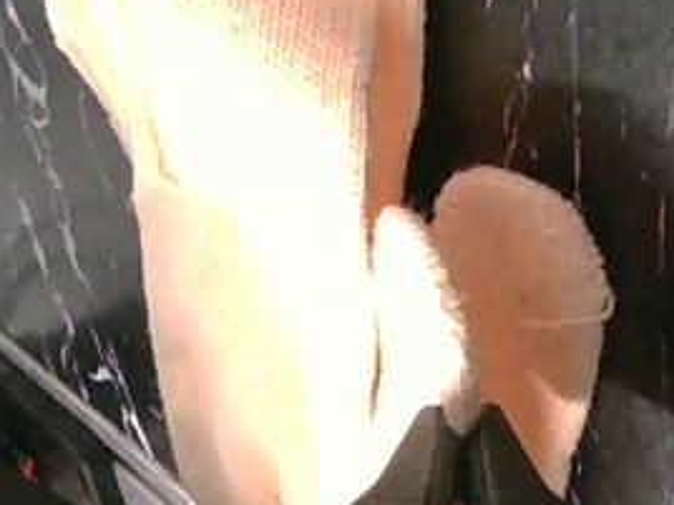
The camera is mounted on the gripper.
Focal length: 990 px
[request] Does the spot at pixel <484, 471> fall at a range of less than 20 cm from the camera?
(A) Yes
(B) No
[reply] (A)
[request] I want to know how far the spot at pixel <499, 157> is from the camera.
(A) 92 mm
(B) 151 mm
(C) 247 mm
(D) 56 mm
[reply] (B)
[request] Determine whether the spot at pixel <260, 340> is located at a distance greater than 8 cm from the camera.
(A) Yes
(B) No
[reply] (A)
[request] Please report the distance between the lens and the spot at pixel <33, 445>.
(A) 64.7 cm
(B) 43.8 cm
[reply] (B)
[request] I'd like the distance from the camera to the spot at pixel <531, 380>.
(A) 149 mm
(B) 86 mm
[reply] (A)
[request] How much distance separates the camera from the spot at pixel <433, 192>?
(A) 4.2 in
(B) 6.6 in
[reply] (B)
